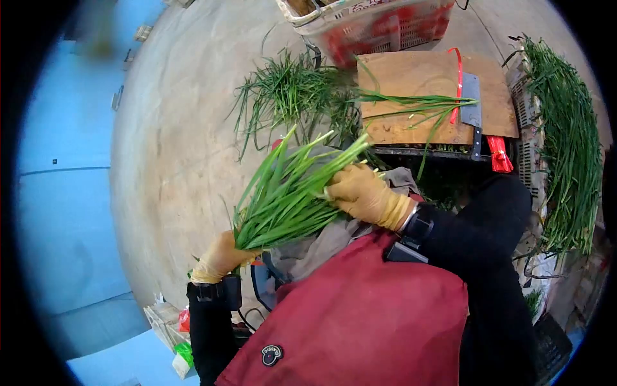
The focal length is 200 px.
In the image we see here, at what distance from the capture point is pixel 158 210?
1.312 m

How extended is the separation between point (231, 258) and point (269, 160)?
0.685ft

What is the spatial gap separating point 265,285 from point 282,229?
621mm

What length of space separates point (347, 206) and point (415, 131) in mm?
325

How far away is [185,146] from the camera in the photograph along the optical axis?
1.117m

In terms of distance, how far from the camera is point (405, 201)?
0.947ft

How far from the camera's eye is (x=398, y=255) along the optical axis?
0.883 feet

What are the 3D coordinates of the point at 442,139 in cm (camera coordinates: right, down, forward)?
(33.6, -15.0, 44.2)

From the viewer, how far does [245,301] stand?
1153 millimetres

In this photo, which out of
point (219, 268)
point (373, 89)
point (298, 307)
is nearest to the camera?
point (298, 307)

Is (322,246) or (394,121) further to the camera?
(394,121)

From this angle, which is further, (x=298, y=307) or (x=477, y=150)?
(x=477, y=150)

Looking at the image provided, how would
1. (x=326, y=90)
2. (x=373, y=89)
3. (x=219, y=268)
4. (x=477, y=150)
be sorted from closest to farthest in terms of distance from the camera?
(x=219, y=268) < (x=477, y=150) < (x=373, y=89) < (x=326, y=90)

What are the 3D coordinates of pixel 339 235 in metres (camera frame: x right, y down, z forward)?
(0.037, 0.070, 0.340)

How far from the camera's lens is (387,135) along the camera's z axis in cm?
49.4

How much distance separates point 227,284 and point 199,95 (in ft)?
4.161

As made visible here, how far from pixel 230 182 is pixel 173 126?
721 millimetres

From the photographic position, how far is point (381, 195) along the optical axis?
0.975 ft

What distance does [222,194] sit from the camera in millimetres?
1082

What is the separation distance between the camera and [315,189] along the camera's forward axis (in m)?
0.334

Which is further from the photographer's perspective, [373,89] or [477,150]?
[373,89]

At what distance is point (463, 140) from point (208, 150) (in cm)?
127.4

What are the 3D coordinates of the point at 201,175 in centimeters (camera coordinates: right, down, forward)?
(-75.2, -12.8, 112.2)
